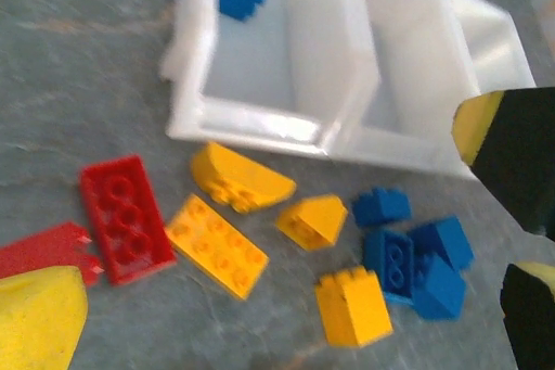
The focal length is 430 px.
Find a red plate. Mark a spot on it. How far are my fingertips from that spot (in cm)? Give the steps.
Where the fingertips would meet: pixel (290, 285), depth: about 9.4 cm
Red plate: pixel (126, 220), depth: about 23.1 cm
Ahead = object depth - fingertip depth = 23.1 - 9.4 = 13.7 cm
Right of the fingertips: about -8.8 cm
Down from the fingertips: about 1.6 cm
Straight-line distance = sqrt(ahead^2 + right^2 + down^2) = sqrt(13.7^2 + (-8.8)^2 + 1.6^2) = 16.4 cm
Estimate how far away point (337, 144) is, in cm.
30.8
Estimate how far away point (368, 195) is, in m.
0.333
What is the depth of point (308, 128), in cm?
29.5
